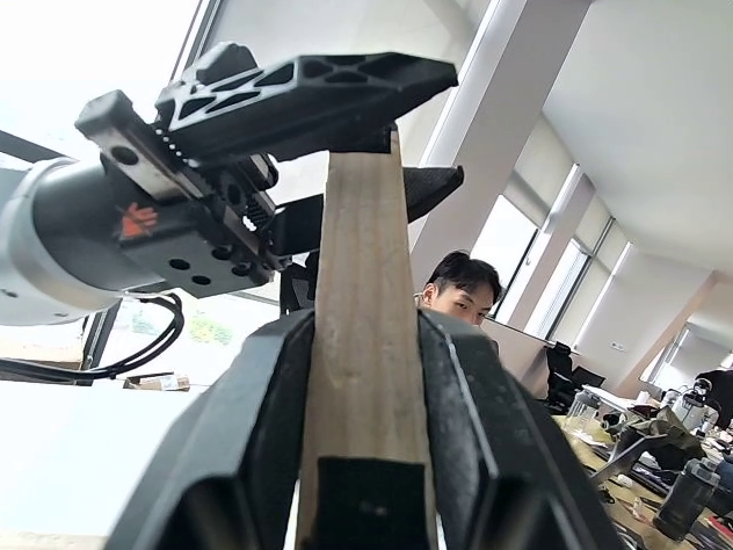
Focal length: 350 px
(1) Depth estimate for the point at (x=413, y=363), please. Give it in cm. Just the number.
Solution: 9.0
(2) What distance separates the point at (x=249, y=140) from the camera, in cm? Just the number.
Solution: 10.8
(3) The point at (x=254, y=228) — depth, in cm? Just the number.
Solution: 16.6
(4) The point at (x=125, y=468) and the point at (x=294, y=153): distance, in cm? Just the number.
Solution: 46.1
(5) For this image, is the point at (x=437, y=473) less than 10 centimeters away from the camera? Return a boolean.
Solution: true
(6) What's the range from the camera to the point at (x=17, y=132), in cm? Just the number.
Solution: 114.2
